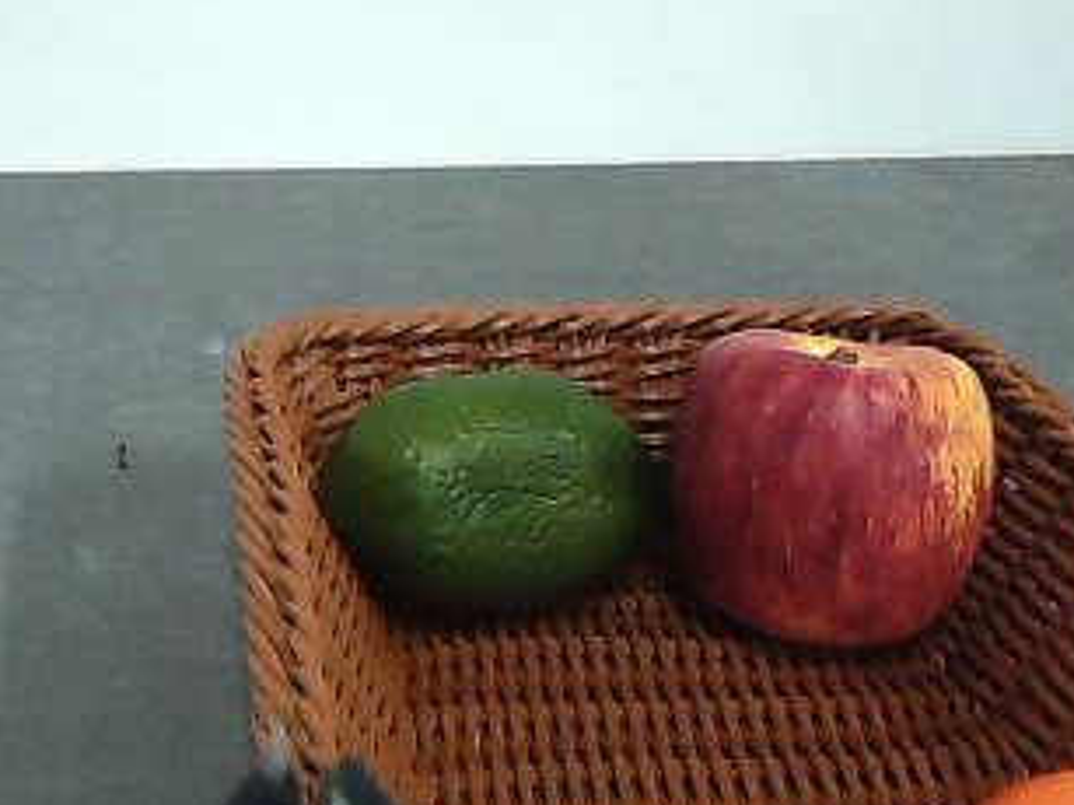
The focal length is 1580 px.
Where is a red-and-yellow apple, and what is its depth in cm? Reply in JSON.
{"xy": [830, 460], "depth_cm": 34.1}
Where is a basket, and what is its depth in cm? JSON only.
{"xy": [568, 740], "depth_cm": 34.2}
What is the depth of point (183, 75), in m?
0.730
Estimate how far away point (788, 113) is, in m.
0.767
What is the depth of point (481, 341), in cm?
41.9
